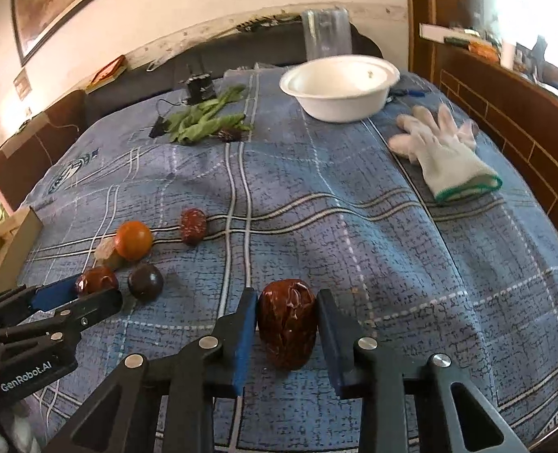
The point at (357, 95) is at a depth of 21.6 centimetres.
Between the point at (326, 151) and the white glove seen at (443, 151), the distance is 11.2 centimetres.
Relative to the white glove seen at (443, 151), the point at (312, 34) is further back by 14.5 centimetres.
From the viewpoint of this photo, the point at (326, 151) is 23.2 centimetres away.
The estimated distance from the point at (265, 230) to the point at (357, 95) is 16.5 centimetres.
